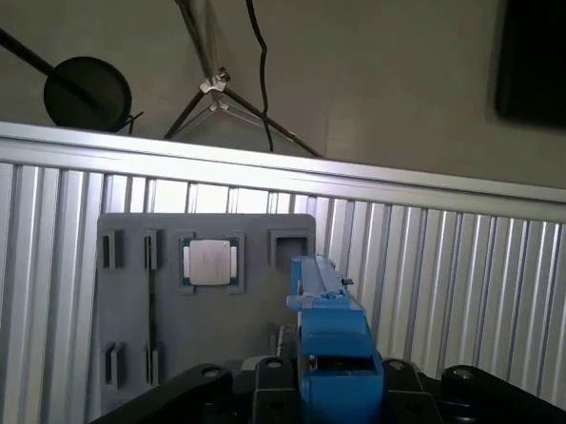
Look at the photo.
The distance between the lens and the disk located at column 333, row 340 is 0.117 m.
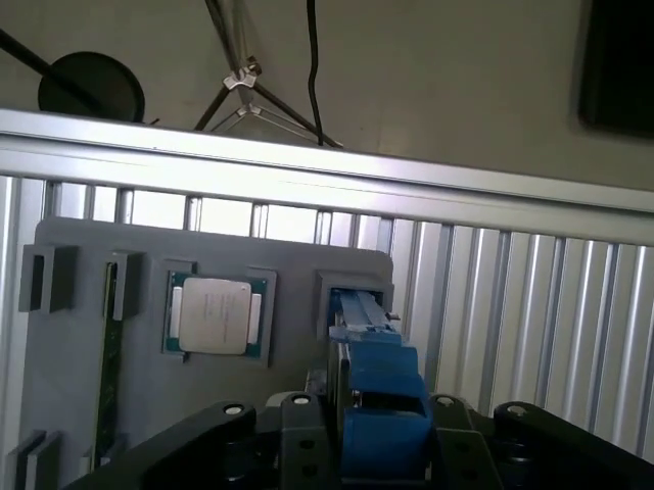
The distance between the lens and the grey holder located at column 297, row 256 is 0.242 m.
